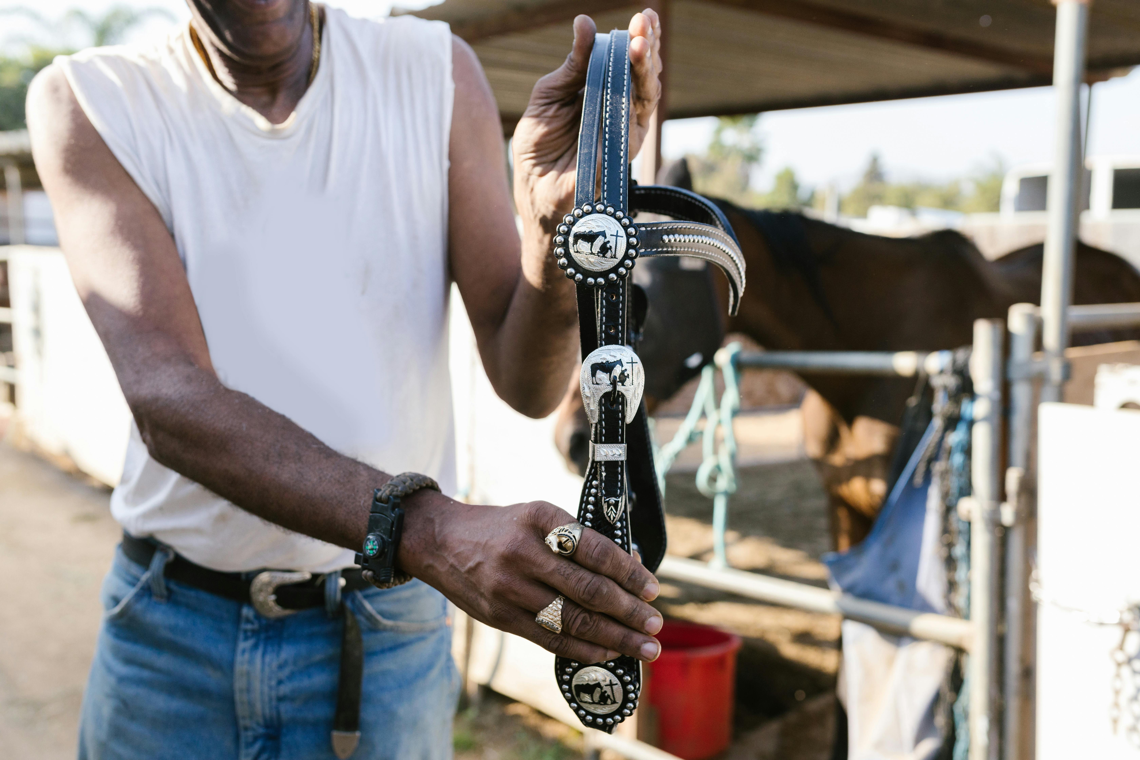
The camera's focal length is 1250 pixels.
Query: quick q: the black leather strap near 616,339 under 150 centimetres from the cam? Reply YES or NO.
Result: YES.
Query: Check which of the white sleeveless shirt near 298,259 and the black watch near 388,530 is farther from the camera.
Result: The white sleeveless shirt.
Query: What is the distance between the white sleeveless shirt near 298,259 and the black leather strap near 616,339, measured point to point?
Result: 47.7 centimetres.
Query: i need the depth for the point at 357,311
Result: 116.7 centimetres.
Query: How far is the point at 554,187 from where the picture was taken?
Result: 86.9 centimetres.
Query: Say how far the black watch near 388,530 is from the point at 554,187.
Result: 26.2 centimetres.
Query: Need depth of the point at 435,224 from the camera.
Result: 118.6 centimetres.
Query: Along the viewing direction, how far away is the point at 93,92?
Result: 110.6 centimetres.
